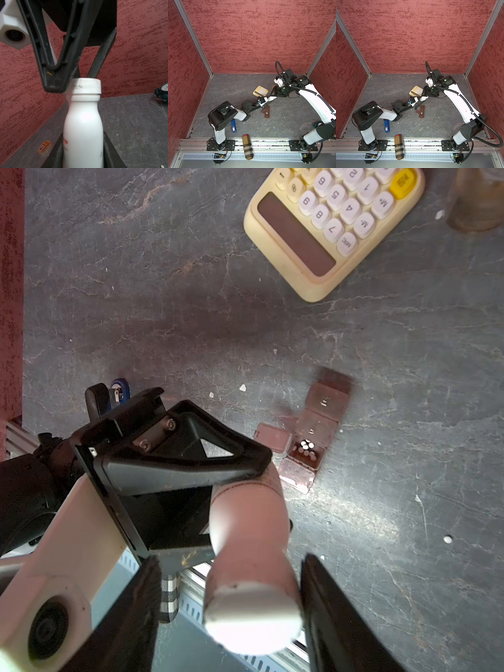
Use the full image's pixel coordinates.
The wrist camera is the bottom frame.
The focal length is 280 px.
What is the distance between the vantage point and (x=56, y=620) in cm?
11.1

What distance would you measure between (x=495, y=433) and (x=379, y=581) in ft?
0.605

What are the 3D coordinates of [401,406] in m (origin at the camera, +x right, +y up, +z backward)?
(0.147, 0.014, -0.298)

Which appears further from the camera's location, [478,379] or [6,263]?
[6,263]

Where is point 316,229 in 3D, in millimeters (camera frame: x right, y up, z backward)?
(62, 176, -283)

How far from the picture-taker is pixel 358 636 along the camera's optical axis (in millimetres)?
66

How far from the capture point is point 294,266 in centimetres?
29.0

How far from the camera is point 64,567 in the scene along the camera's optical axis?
12.3cm

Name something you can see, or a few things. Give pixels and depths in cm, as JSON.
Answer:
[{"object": "tabletop", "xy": [482, 386], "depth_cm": 27.1}, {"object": "box", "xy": [325, 399], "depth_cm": 30.2}]

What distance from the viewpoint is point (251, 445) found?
140 mm

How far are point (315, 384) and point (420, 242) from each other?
0.488ft

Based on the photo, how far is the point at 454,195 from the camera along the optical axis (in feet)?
0.721

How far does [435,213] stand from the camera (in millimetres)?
263

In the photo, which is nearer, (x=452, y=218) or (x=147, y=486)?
(x=147, y=486)

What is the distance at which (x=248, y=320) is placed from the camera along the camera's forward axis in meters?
0.346

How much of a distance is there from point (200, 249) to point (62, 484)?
12.01 inches

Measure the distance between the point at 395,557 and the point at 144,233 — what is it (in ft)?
1.629

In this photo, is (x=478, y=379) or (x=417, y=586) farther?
(x=417, y=586)
